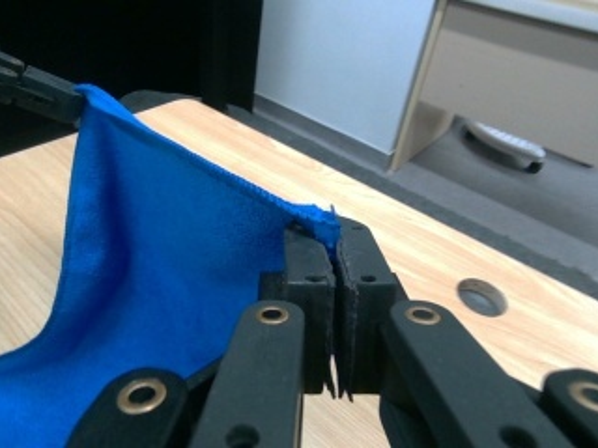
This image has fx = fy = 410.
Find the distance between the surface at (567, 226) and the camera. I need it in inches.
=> Depth: 60.5 in.
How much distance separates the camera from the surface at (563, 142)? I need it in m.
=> It's about 1.290 m away.
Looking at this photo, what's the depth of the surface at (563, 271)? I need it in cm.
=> Roughly 134.2 cm.
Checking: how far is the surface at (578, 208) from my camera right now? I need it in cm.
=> 163.7 cm from the camera.
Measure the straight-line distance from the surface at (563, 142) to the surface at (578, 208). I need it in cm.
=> I get 48.5 cm.
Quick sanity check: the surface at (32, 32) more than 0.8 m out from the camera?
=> yep
